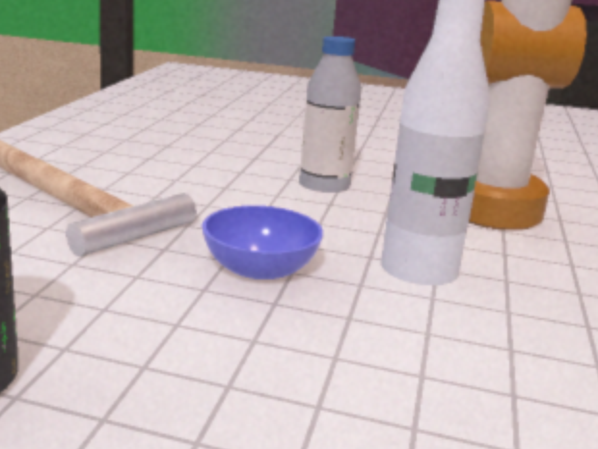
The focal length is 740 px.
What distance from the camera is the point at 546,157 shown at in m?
0.911

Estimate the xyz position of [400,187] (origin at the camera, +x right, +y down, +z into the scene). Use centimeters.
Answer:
(7.3, -2.7, 54.9)

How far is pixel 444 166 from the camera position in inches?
20.76

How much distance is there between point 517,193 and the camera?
66.7cm

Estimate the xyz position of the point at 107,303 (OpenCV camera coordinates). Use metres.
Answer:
(-0.130, 0.053, 0.494)

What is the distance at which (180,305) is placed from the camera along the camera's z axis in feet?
1.644

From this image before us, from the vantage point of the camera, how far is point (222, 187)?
0.722m

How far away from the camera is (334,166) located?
723mm

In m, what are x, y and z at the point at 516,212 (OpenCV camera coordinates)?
(0.189, -0.010, 0.669)

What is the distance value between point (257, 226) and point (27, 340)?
211 mm

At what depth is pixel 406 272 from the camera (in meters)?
0.563

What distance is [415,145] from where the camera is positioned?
530 mm

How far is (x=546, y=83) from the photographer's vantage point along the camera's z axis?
0.653 m
